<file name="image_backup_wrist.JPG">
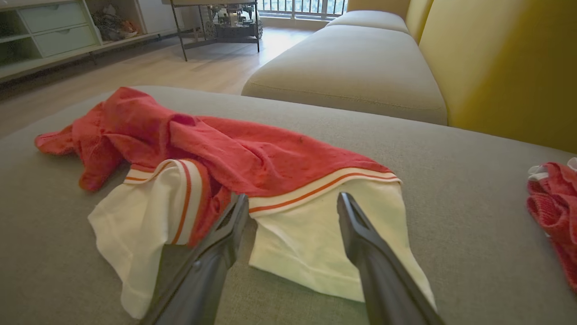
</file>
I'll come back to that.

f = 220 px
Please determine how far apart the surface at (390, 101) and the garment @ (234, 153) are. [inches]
19.3
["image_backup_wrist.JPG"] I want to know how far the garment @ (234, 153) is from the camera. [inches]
8.6
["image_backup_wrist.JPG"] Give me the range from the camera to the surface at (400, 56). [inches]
31.7
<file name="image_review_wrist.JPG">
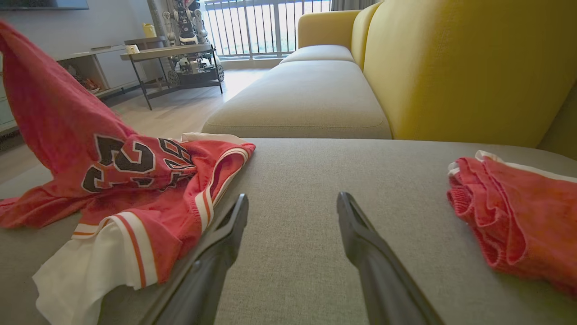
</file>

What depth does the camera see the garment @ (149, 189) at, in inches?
11.1
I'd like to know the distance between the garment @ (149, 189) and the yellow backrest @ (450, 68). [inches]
23.1
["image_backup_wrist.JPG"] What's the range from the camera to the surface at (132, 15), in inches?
82.0
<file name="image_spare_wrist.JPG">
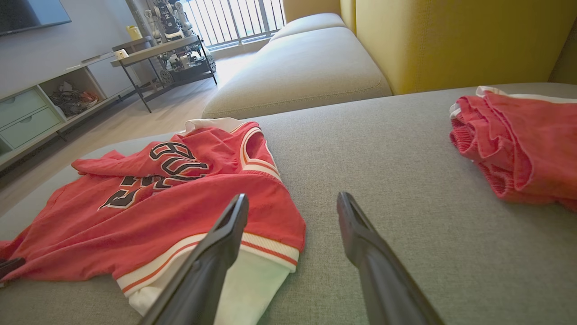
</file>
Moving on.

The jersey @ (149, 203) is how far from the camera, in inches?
8.6
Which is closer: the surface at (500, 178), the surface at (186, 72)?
surface at (500, 178)
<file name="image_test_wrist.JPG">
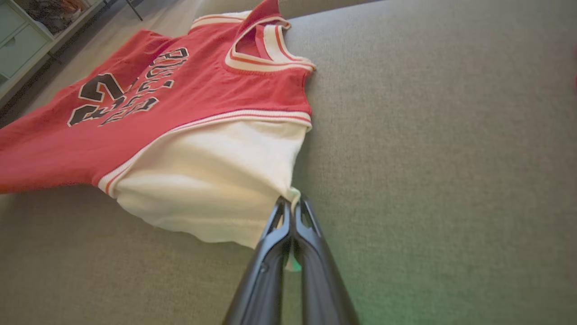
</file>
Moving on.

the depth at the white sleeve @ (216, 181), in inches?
5.3
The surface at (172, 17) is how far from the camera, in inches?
61.7
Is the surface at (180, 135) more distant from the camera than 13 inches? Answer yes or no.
no
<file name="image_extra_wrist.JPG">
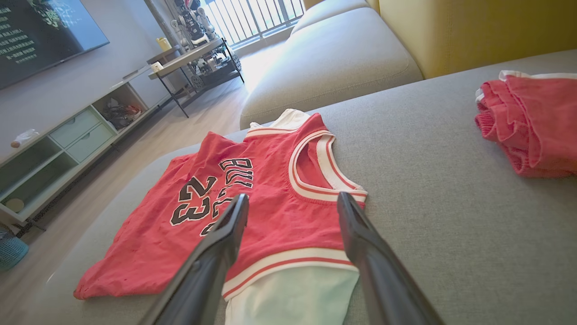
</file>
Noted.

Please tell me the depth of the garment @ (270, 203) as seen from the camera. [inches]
11.6
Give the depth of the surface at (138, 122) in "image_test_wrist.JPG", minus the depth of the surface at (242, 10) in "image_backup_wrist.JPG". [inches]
-98.2
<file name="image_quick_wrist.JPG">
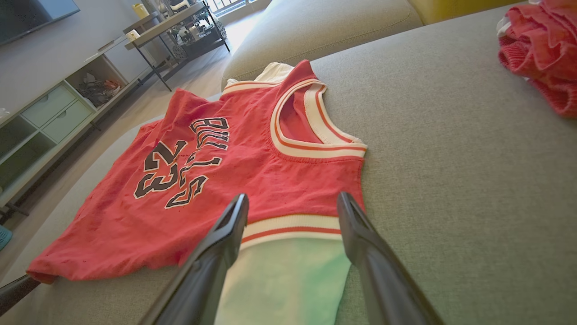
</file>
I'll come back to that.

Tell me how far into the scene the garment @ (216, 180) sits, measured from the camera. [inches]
9.2
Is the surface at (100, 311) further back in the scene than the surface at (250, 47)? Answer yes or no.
no
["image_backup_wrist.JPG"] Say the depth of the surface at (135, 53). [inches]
88.6
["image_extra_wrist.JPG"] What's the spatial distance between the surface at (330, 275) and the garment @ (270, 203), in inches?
4.7
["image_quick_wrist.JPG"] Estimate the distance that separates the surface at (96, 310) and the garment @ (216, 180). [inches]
7.2
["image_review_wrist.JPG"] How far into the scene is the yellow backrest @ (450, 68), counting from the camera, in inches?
17.9
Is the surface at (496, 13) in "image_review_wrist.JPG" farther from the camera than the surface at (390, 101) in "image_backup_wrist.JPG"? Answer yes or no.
no
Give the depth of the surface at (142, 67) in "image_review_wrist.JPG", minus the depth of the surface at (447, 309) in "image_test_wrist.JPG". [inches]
96.5
